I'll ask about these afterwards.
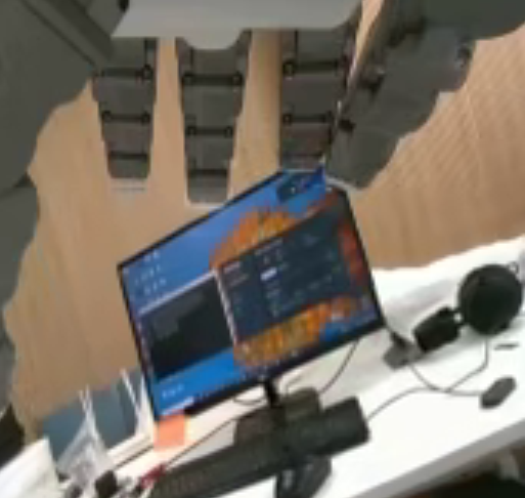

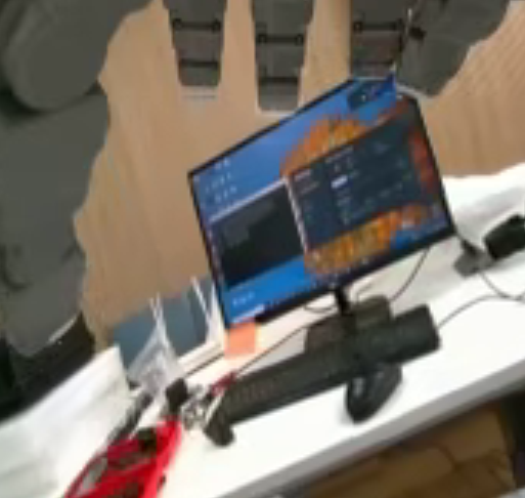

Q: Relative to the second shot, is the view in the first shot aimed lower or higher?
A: higher
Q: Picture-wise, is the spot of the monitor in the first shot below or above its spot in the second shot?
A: below
